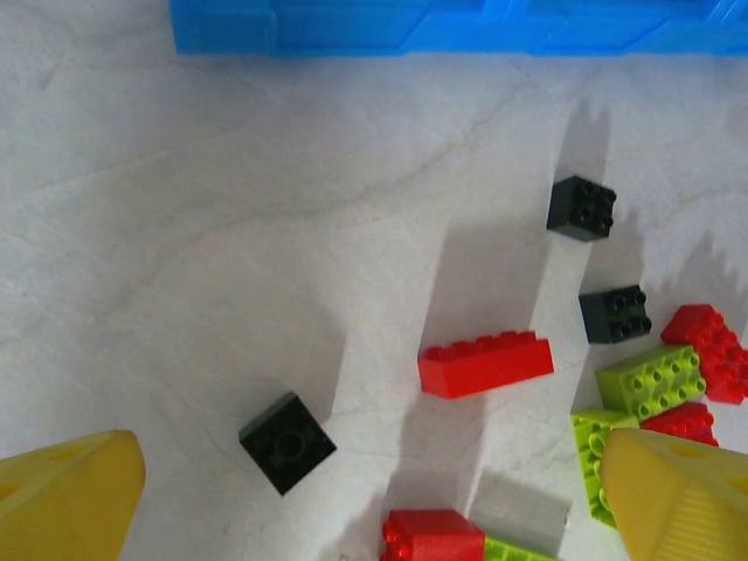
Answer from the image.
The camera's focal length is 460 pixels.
Would a person carrying the small black cube near (580,210) over to the small black plastic brick near (286,443) have to move it toward the right or the left side of the photo?
=> left
If the small black plastic brick near (286,443) were slid to the small black cube near (580,210), which way would it move in the image, down or up?
=> up
After a forward step of 90 millimetres, would the gripper's fingertips sit short of the small black cube near (580,210)?
=> yes
